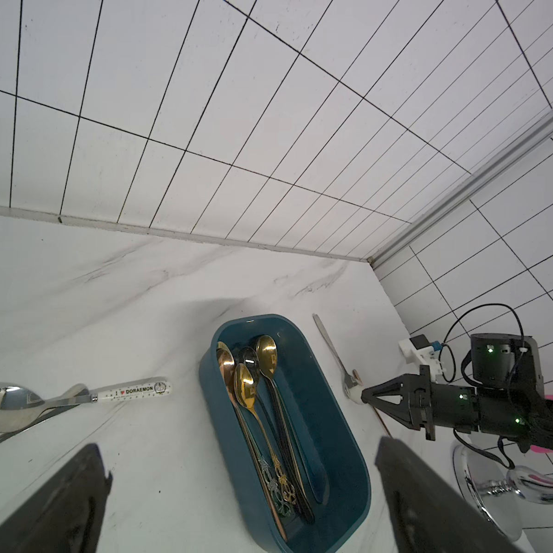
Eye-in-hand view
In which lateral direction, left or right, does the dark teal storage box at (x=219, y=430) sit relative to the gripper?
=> Left.
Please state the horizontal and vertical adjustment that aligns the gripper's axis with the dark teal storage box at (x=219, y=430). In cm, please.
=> 2 centimetres left, 23 centimetres down.
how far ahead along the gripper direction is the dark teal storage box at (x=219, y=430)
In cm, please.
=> 19 centimetres.
